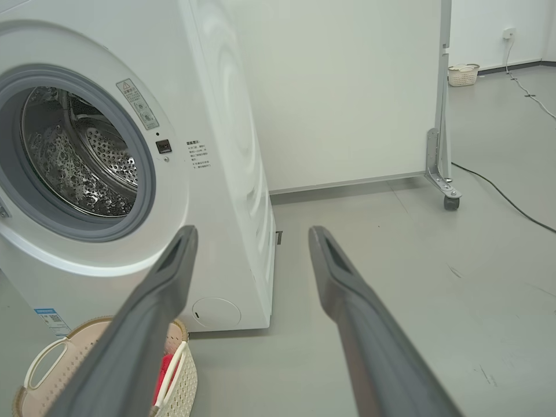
what's the real distance the cream basket at 46,371 to the point at 109,277

223 millimeters

Is it the point at 433,108 or the cream basket at 46,371 that's farther from the camera?

the point at 433,108

Please report the distance between the lens and the point at 312,62.

996 millimeters

The point at 109,277 nearer to the lens than the point at 245,60? Yes or no?

yes

what depth is the point at 64,275 at

587 millimeters

Depth of the point at 497,300 from the viewer?

686 millimeters

Find the distance between the point at 433,108 and the point at 497,300.

665 millimeters

How far off is the point at 312,62 from the point at 64,275?

962 millimeters

